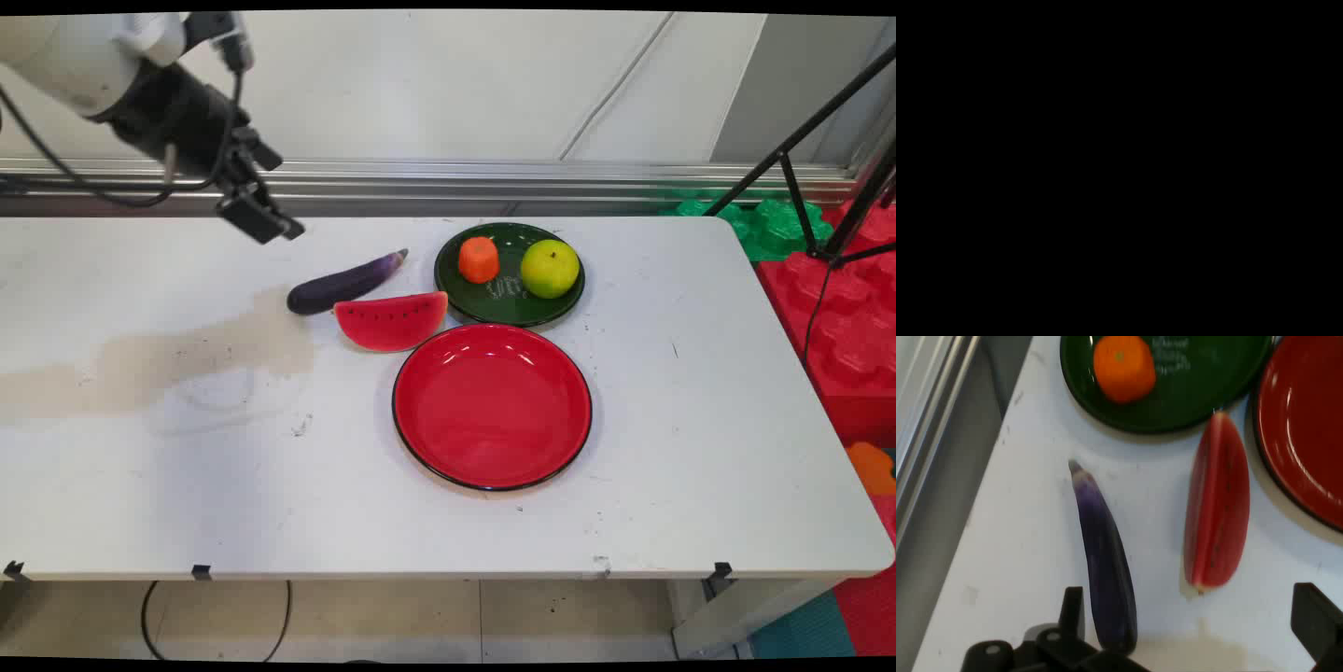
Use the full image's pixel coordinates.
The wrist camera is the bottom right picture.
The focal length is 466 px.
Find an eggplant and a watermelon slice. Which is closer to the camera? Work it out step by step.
Eggplant: at (1104, 556), depth ≈ 45.5 cm
Watermelon slice: at (1219, 503), depth ≈ 39.3 cm
Compare the depths: 39.3 < 45.5
Closer to the camera: watermelon slice
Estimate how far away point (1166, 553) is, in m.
0.467
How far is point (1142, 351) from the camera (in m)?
0.470
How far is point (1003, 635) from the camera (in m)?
0.504
